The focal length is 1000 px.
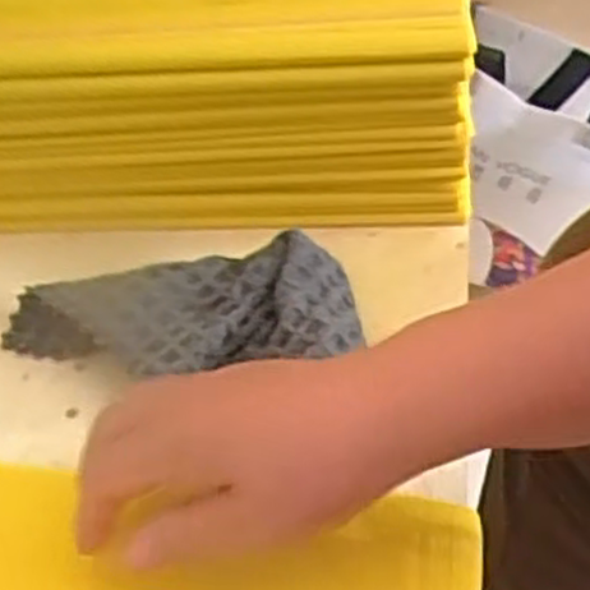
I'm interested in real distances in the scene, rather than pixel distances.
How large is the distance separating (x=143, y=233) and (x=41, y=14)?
130 millimetres

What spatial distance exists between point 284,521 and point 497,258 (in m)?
0.720

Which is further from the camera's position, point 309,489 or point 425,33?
point 425,33

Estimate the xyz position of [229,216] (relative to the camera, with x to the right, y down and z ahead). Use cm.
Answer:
(-3.7, -4.4, 56.1)

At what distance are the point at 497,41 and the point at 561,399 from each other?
0.692 metres

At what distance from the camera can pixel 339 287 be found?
494 mm

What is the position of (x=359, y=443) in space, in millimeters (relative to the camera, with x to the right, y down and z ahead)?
(22, 50, 333)

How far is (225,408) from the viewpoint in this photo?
1.140 ft

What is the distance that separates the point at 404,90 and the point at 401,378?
20.4cm

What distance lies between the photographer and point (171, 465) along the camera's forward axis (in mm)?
347

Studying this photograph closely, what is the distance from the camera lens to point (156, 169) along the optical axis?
54.3cm

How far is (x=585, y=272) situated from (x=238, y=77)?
0.226 metres

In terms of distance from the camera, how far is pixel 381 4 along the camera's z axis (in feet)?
1.694

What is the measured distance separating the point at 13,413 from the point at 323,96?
0.709 feet

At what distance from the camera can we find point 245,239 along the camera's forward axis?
0.571m

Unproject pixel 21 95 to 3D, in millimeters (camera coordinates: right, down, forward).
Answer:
(-140, -102, 516)

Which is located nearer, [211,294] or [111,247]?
[211,294]

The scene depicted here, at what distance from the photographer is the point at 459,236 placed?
21.43 inches

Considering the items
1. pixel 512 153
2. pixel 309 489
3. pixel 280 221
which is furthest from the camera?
pixel 512 153

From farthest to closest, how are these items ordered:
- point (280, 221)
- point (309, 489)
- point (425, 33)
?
point (280, 221)
point (425, 33)
point (309, 489)

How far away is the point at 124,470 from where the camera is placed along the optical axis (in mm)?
356

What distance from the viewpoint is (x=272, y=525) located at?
1.096ft

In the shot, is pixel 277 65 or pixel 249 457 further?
pixel 277 65
